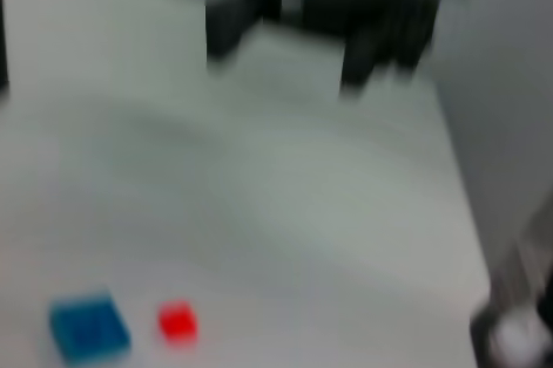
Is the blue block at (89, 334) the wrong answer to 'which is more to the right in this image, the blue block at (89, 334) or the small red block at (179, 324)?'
yes

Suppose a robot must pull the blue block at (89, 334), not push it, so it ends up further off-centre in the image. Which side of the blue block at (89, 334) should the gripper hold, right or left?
left

